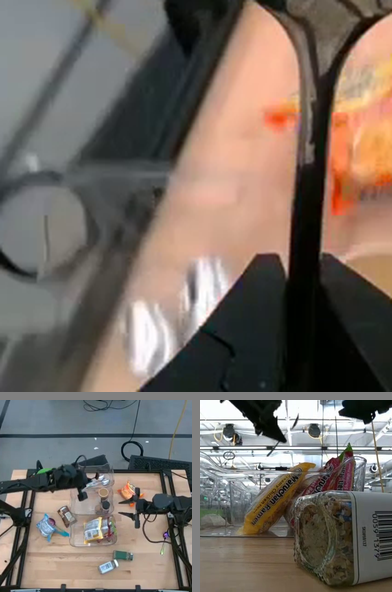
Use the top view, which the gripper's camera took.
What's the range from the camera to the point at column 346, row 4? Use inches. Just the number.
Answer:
3.2
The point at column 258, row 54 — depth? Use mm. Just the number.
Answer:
537
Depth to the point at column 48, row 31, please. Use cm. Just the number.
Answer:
222.3
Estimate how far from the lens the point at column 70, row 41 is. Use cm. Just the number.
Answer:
214.2
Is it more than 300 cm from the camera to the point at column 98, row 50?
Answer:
No
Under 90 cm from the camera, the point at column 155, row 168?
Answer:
Yes
